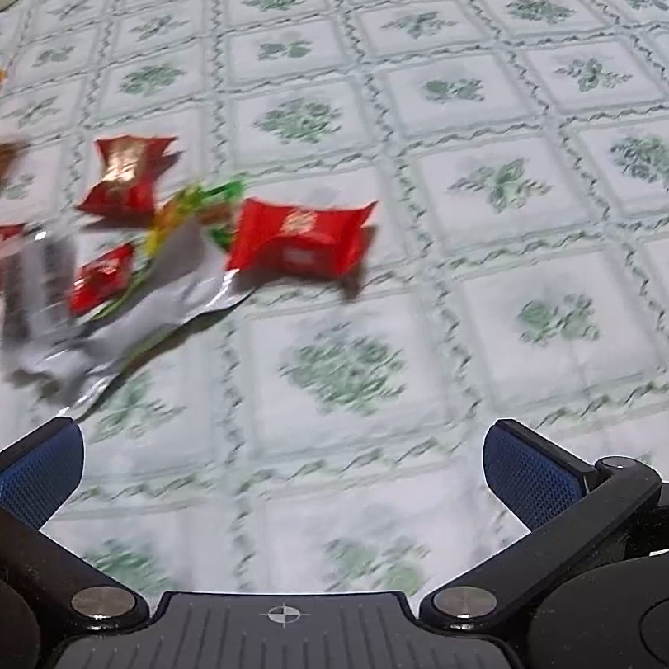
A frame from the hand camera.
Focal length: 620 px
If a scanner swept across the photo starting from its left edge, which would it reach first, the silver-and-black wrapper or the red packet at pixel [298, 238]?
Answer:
the silver-and-black wrapper
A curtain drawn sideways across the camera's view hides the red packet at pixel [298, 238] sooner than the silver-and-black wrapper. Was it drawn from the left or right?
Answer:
right
